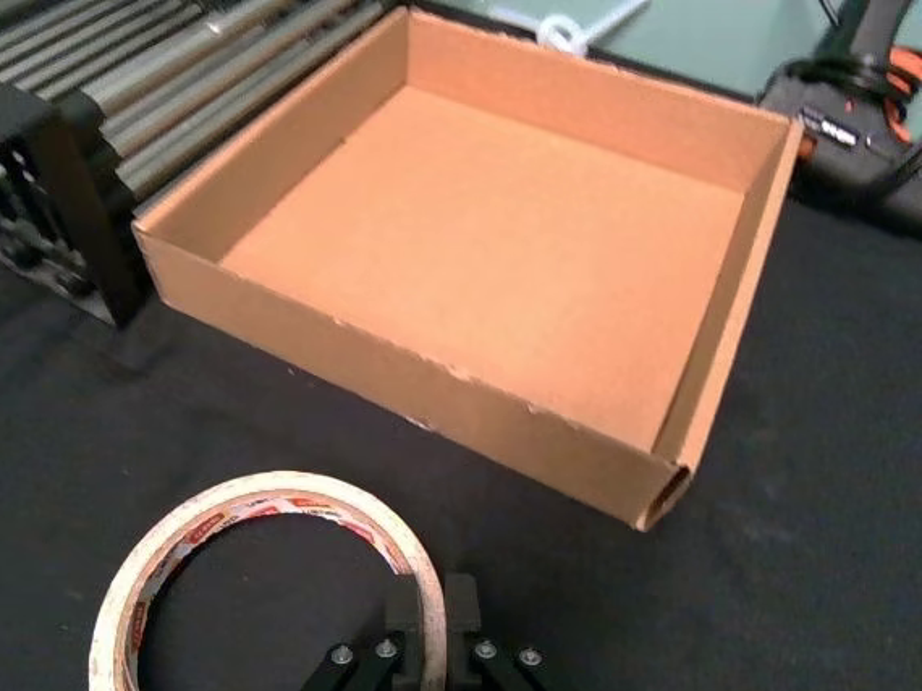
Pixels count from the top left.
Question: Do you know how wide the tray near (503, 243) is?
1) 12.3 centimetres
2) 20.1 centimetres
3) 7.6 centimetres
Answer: 2) 20.1 centimetres

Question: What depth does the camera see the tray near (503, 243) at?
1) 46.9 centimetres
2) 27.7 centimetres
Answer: 2) 27.7 centimetres

